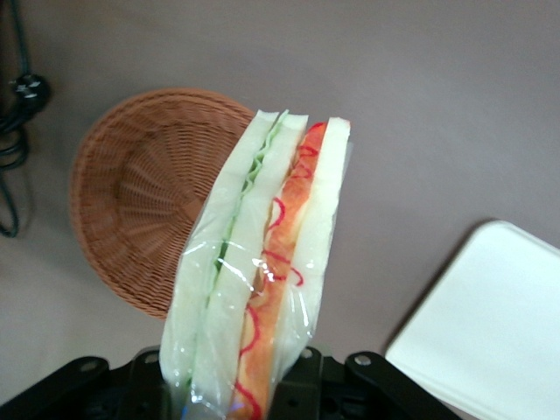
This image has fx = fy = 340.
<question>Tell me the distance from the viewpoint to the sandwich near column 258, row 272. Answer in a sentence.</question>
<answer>I'd estimate 113 millimeters.</answer>
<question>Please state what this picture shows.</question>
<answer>A black gripper holds a sandwich in clear plastic wrapping above a grey surface, near a round brown wicker basket and a white object with rounded corners.</answer>
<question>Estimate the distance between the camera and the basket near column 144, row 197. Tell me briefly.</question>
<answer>Around 443 millimeters.</answer>
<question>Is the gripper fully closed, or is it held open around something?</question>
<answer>Partly open, around an object</answer>
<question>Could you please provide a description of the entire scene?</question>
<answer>A black gripper at the bottom of the view holds a plastic-wrapped sandwich with white bread, a green layer and an orange-red filling. Behind it, a round, reddish-brown wicker basket rests empty on a plain grey surface. A black cable lies at the upper left, and a flat white object with rounded corners is at the lower right.</answer>
